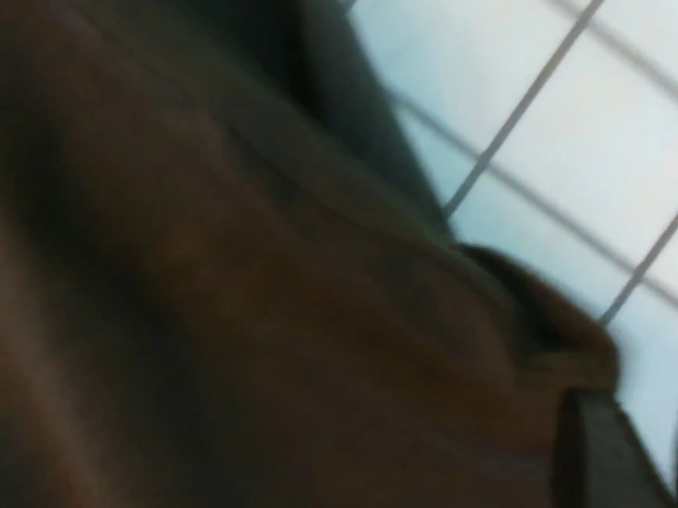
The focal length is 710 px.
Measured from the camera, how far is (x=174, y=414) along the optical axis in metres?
0.174

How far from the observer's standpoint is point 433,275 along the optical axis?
0.542ft

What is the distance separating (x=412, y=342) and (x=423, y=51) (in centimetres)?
6.8

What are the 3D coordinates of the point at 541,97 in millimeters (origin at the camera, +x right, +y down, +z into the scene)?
(48, -37, 165)

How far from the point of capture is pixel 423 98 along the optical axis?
0.165 m

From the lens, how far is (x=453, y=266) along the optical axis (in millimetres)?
165

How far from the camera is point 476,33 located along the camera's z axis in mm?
164

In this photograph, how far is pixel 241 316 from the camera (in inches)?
6.75

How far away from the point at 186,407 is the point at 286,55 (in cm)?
8.7

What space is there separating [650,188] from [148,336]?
12.6 centimetres

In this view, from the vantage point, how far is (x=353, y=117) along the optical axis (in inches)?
6.55

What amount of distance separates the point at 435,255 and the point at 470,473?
5.4cm

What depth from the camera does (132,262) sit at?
0.173m

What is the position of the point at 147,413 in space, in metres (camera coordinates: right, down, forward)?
(-0.046, 0.038, 0.173)

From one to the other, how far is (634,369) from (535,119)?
0.215 ft

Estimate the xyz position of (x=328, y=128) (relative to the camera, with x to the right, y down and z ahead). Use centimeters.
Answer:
(-0.3, -3.0, 16.7)

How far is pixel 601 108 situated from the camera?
16.5cm

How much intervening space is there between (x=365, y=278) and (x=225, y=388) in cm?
4.4
